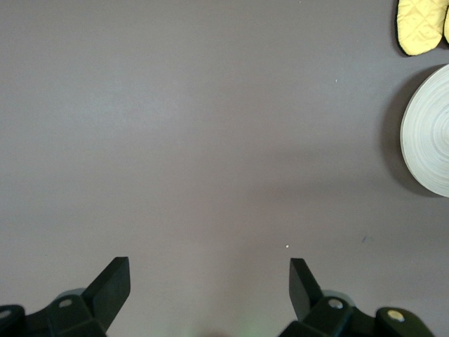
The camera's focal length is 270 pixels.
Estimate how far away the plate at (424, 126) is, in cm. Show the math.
Actual size ≈ 23.1 cm
Opposite edges: (424, 81), (424, 186)
Size in pixels = 186 − 81 = 105 px
Distance from the camera = focal length × actual size ÷ size in pixels = 270 × 23.1 ÷ 105 = 59.4 cm
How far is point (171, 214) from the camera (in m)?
0.633
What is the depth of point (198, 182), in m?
0.621
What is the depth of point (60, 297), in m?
0.109
